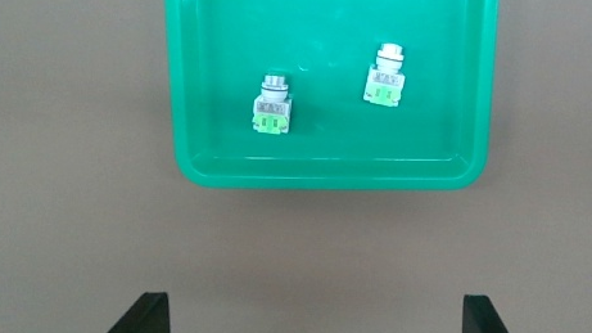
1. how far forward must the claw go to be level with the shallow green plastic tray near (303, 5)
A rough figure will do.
About 374 millimeters along the axis.
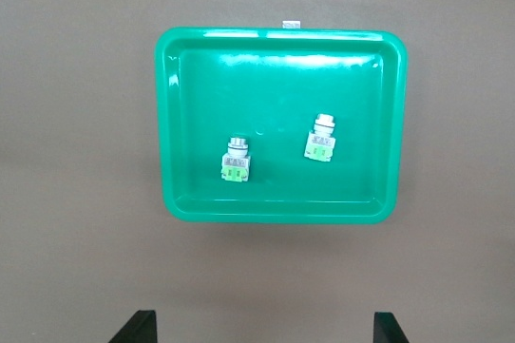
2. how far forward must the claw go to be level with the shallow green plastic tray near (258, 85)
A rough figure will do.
About 368 millimeters along the axis.
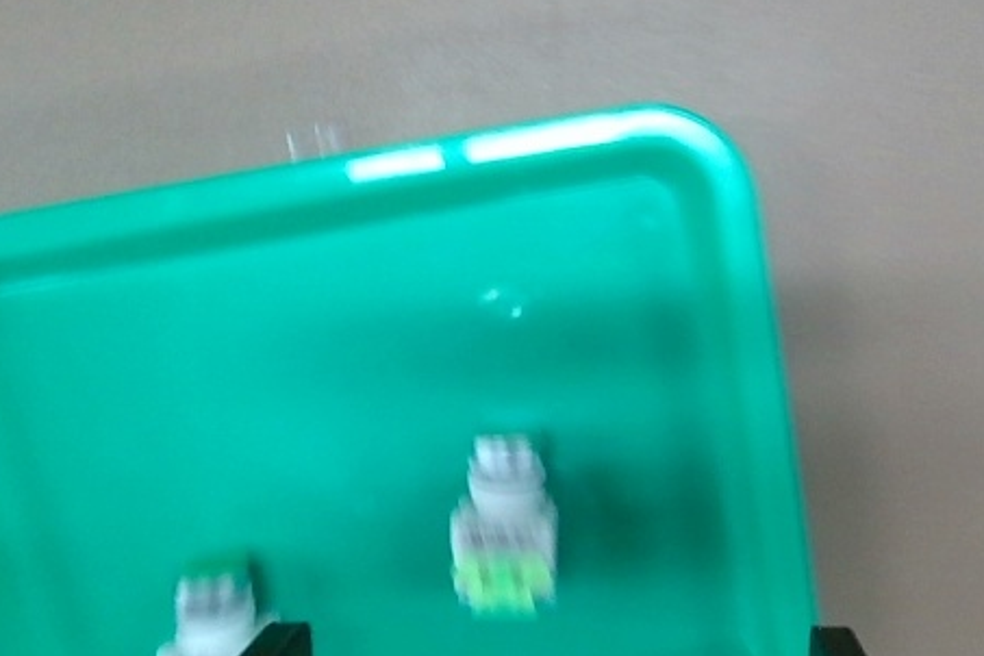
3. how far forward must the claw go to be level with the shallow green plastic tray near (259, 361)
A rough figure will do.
About 163 millimeters along the axis.
